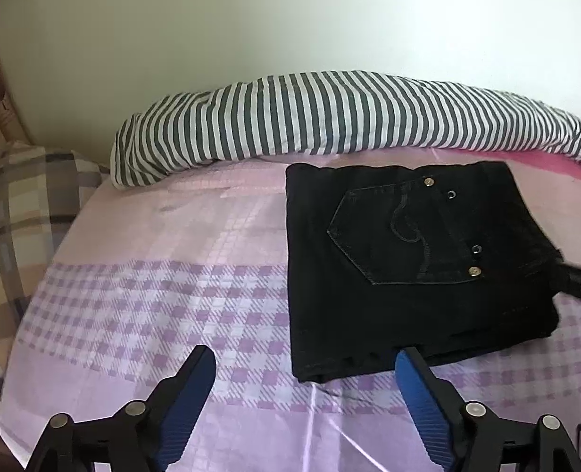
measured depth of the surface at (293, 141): 0.383 m.
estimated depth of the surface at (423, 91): 0.383 m.
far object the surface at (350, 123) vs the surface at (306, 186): The surface at (350, 123).
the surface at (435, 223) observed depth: 0.250 m.
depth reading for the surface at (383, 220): 0.259 m.
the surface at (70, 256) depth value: 0.340 m.
